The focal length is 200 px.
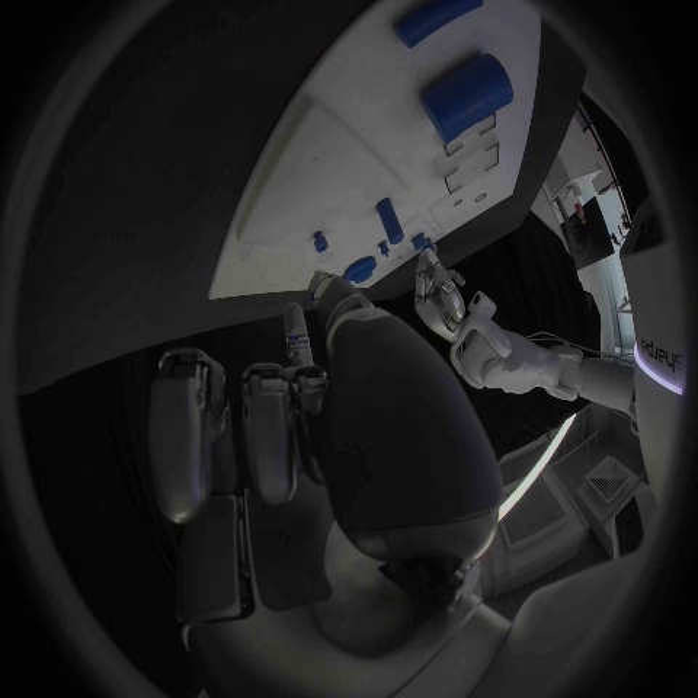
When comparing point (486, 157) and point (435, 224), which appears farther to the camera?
point (435, 224)

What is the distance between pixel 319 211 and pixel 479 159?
0.554 feet

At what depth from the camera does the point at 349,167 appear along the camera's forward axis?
12.1 cm

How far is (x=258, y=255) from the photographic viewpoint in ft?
0.613

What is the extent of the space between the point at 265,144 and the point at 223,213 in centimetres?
5.8

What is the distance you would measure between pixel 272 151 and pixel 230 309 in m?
0.222

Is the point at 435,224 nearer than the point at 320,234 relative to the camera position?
No

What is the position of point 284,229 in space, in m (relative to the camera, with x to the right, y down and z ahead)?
(-0.050, -0.081, 0.151)

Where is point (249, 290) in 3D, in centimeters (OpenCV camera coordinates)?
(-12.6, -6.3, 24.2)

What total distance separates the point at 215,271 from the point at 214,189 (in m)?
0.087

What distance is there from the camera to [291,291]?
320 millimetres

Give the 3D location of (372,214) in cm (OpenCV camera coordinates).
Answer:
(3.1, -11.3, 18.8)

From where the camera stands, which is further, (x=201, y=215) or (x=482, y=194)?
(x=482, y=194)

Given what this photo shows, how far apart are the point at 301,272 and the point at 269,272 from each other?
0.174 ft

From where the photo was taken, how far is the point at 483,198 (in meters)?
0.237

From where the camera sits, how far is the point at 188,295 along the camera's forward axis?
18.6 cm

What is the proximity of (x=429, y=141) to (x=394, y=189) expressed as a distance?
51 millimetres

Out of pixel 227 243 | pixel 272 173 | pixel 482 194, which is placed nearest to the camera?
pixel 272 173

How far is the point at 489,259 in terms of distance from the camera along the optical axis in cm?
105.3

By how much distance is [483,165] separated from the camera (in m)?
0.141

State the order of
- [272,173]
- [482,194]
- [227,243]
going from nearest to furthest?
[272,173], [227,243], [482,194]

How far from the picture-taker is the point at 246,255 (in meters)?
0.177

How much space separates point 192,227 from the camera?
0.119 meters
